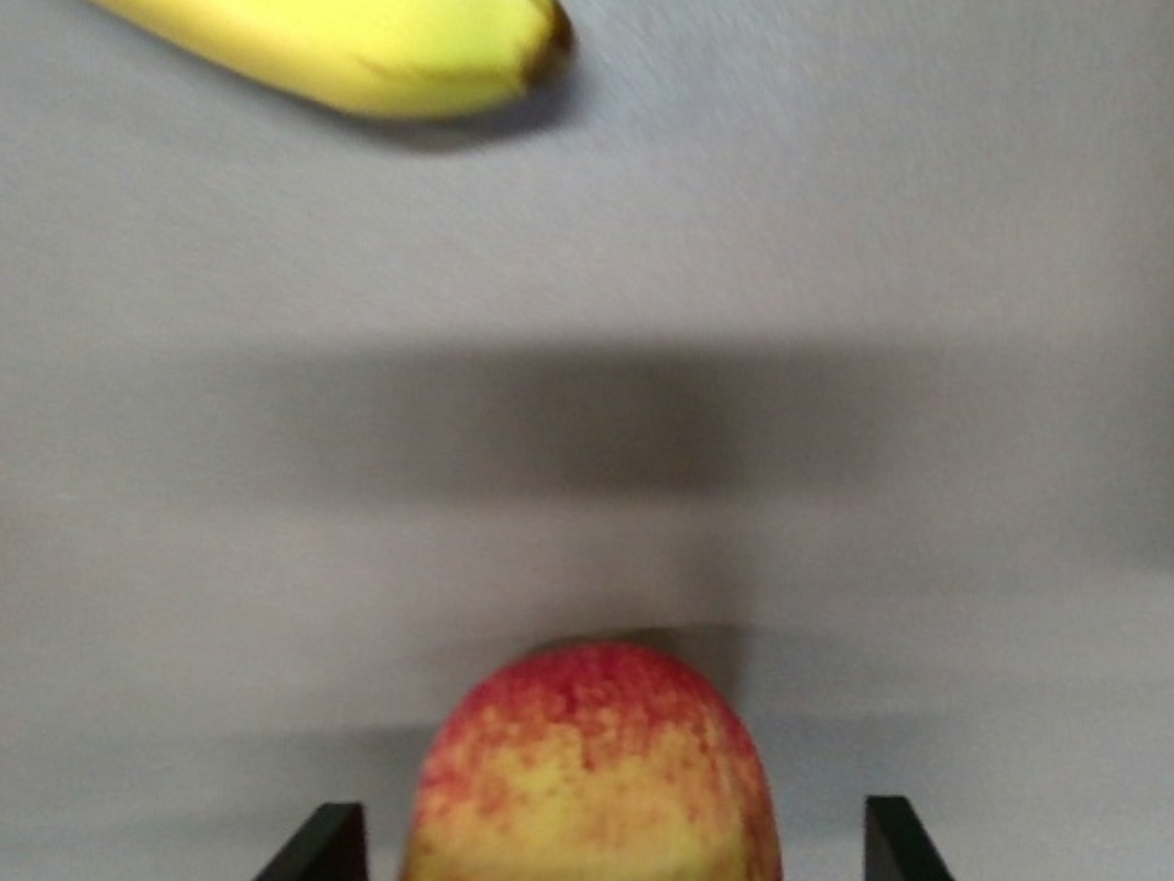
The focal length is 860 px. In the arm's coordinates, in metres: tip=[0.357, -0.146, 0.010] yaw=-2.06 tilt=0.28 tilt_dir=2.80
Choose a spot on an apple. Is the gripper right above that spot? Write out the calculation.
Apple: pixel (591, 855)
Spot straight below the gripper: (621, 753)
Error right in the picture ≈ -0.003 m
Error up in the picture ≈ 0.027 m, ignoring height (the point only appears below the landing spot because of the viewpoint)
Picture right, in the arm's axes = (cos(yaw), sin(yaw)) = (cos(-2.06), sin(-2.06)) = (-0.470, -0.883)
Picture up, in the arm's axes = (-sin(yaw), cos(yaw)) = (0.883, -0.470)
Move = error right × picture right + error up × picture up = -0.003 × (-0.470, -0.883) + 0.027 × (0.883, -0.470) = (0.025, -0.010) m
Goal = tip + move = (0.357, -0.146) + (0.025, -0.010) = (0.382, -0.156) m
Length of the move = √(0.025² + (-0.010)²) = 0.027 m
Lined up (within 0.02 m)? 0.027 ≥ 0.02, so no
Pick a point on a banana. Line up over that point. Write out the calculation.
Banana: pixel (366, 36)
Spot straight below the gripper: (621, 753)
Error right in the picture ≈ -0.027 m
Error up in the picture ≈ 0.133 m
Picture right, in the arm's axes = (cos(yaw), sin(yaw)) = (cos(-2.06), sin(-2.06)) = (-0.470, -0.883)
Picture up, in the arm's axes = (-sin(yaw), cos(yaw)) = (0.883, -0.470)
Move = error right × picture right + error up × picture up = -0.027 × (-0.470, -0.883) + 0.133 × (0.883, -0.470) = (0.130, -0.039) m
Goal = tip + move = (0.357, -0.146) + (0.130, -0.039) = (0.487, -0.185) m
Length of the move = √(0.130² + (-0.039)²) = 0.136 m
Lined up to begin with (within 0.02 m)? 0.136 ≥ 0.02, so no
